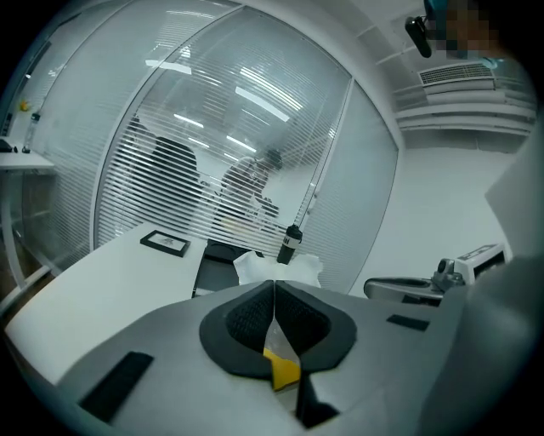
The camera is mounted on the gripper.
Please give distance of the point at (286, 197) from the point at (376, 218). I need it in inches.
42.9 in
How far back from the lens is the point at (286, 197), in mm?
672 mm
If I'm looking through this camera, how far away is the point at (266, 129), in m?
0.549 m
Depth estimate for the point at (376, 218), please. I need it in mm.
1102 mm
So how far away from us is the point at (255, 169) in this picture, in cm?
57.6 cm
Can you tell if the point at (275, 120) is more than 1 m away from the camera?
No
